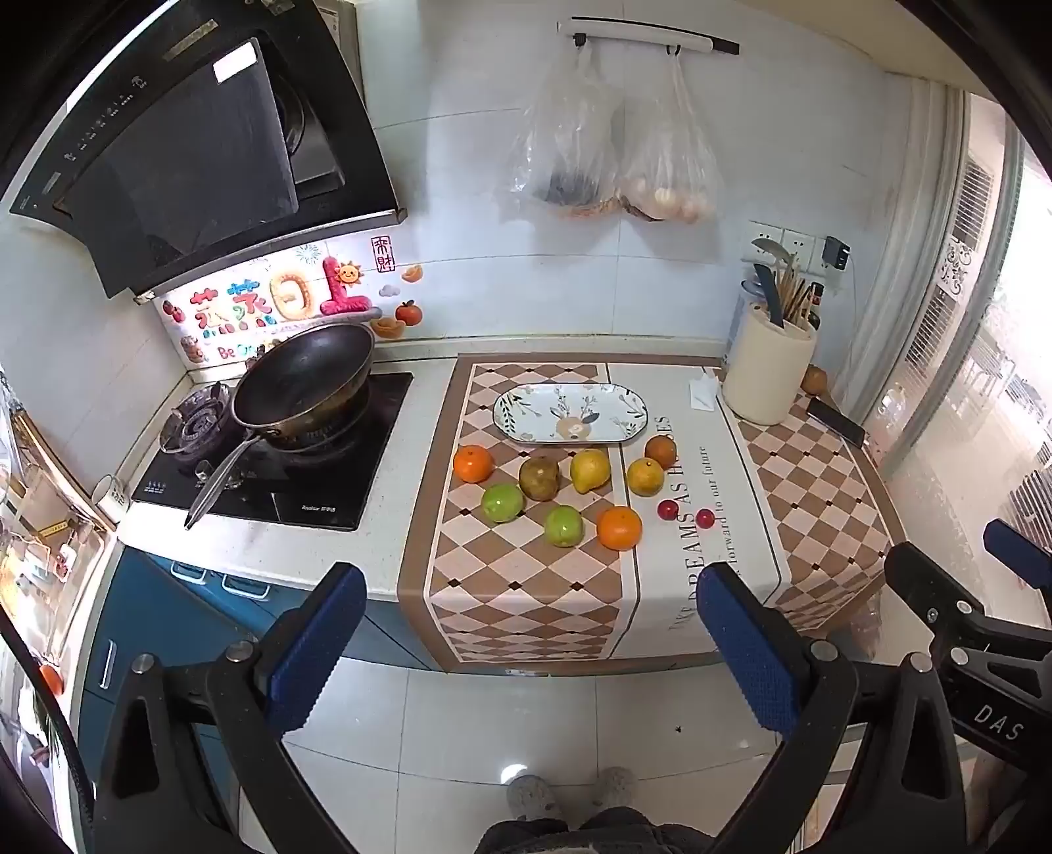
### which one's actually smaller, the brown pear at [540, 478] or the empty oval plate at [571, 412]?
the brown pear

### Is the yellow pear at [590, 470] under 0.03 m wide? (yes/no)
no

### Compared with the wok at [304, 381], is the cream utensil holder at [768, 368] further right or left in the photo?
right

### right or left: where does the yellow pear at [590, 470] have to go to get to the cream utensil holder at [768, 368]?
right

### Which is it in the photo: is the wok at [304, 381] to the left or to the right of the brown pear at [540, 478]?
left

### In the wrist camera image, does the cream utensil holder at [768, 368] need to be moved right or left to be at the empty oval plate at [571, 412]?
left

